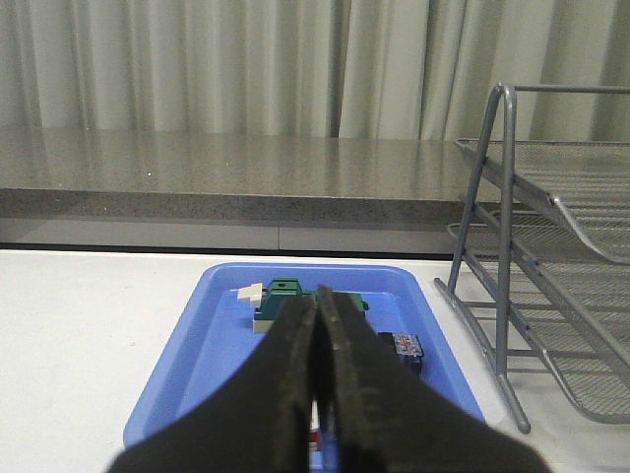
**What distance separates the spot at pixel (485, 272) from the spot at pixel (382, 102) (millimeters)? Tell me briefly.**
Roughly 751 mm in a straight line.

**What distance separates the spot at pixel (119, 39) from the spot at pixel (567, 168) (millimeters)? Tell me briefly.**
Roughly 1030 mm in a straight line.

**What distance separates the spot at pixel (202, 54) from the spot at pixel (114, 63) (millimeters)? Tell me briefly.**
Roughly 216 mm in a straight line.

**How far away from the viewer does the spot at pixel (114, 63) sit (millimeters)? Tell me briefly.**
Roughly 1181 mm from the viewpoint.

